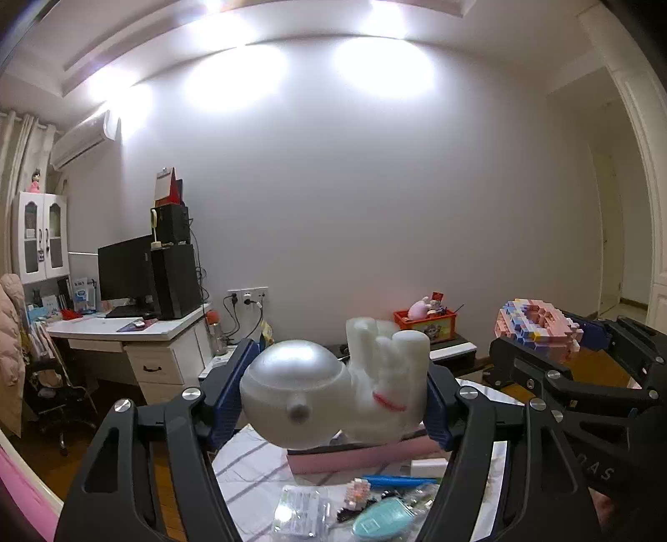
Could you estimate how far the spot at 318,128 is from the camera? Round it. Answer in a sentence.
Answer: The distance from the camera to the spot at 318,128 is 135 centimeters.
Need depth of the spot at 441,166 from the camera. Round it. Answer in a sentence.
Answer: Looking through the camera, the spot at 441,166 is about 142 centimeters away.
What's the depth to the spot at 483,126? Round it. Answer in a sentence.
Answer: The estimated depth of the spot at 483,126 from the camera is 139 centimeters.
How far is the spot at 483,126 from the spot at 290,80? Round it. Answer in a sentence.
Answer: The spot at 483,126 and the spot at 290,80 are 139 centimeters apart.
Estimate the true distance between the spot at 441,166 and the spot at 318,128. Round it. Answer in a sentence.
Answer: The estimated distance from the spot at 318,128 to the spot at 441,166 is 80 centimeters.
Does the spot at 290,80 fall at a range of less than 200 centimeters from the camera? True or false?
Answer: True
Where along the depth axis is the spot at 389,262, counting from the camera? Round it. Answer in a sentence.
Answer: From the lens, the spot at 389,262 is about 147 centimeters away.
